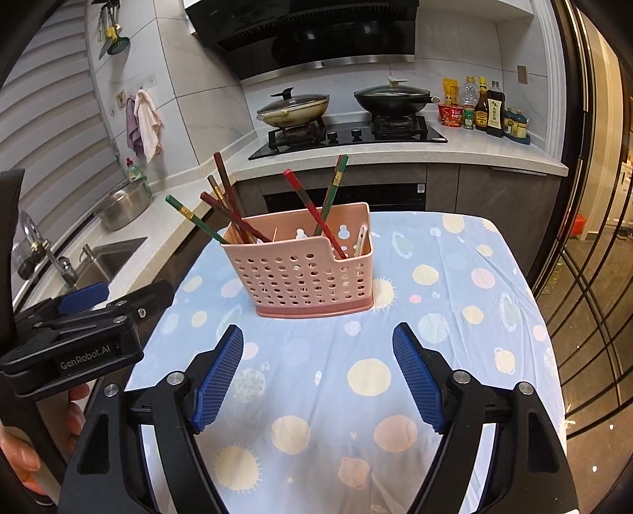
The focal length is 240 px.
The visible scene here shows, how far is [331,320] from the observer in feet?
1.162

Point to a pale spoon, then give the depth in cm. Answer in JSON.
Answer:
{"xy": [361, 243], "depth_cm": 32.9}

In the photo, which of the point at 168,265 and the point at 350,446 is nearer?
the point at 350,446

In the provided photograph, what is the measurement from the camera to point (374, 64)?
88.8 cm

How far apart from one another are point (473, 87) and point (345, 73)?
25.70 inches

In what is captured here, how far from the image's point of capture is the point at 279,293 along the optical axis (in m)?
0.335

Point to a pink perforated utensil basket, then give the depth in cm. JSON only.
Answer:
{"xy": [304, 272], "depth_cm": 30.3}

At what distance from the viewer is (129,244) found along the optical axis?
56.9cm

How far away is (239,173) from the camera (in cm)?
80.9

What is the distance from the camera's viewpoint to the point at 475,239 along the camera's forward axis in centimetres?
41.9

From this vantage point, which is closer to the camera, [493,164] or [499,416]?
[499,416]

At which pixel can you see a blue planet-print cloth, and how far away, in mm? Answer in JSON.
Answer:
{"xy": [454, 316], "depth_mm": 312}

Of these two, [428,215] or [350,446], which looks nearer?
[350,446]

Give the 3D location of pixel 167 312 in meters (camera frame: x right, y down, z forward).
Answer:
(-0.297, 0.093, 0.415)

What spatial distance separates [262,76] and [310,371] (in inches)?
52.09

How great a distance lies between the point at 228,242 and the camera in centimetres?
29.6

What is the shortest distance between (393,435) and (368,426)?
0.031 m

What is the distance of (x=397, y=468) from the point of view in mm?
186

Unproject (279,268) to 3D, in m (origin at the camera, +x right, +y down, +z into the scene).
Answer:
(-0.048, 0.003, 0.301)

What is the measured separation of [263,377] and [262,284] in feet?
0.417
